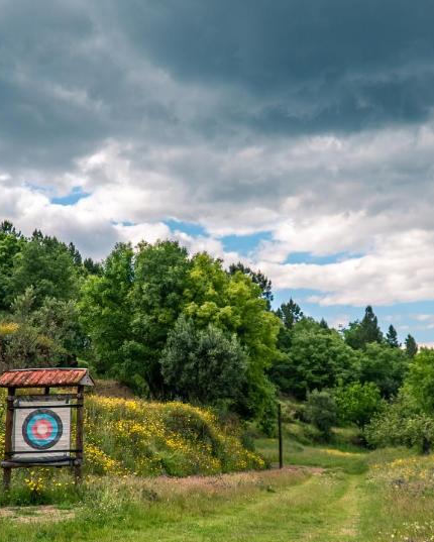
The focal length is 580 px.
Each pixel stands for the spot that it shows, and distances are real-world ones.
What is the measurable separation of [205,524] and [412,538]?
5.46 metres

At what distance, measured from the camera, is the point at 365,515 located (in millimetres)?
15324

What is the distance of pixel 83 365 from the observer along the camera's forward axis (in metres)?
44.6

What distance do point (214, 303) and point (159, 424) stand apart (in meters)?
18.0

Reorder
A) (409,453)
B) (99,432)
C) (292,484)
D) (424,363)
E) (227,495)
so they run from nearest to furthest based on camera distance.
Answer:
(227,495) → (99,432) → (292,484) → (409,453) → (424,363)

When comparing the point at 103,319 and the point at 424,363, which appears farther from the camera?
the point at 424,363

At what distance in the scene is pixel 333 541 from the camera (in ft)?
38.3

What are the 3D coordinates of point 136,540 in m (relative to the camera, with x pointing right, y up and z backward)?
(-1.55, -5.20, -10.79)

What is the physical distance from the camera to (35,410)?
16.0 metres

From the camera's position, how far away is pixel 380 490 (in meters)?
22.1

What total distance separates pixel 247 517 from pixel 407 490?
21.5 feet

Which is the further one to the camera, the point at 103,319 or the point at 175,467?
the point at 103,319

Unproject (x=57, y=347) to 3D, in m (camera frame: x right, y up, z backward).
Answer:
(-9.87, -4.82, -35.89)

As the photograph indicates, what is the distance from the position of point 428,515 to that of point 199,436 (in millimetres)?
19330

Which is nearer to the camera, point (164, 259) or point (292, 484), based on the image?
point (292, 484)

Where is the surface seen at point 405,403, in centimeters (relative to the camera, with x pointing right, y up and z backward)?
(2056, -1450, -6143)

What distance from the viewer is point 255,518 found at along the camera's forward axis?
1434 centimetres

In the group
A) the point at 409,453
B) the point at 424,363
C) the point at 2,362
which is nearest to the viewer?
the point at 2,362

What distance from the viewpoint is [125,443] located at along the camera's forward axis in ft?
71.9

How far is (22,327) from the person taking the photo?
3326 cm

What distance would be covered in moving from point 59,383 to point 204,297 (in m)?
28.4

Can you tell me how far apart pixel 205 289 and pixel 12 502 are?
1234 inches

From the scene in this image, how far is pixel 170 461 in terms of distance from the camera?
22895 millimetres
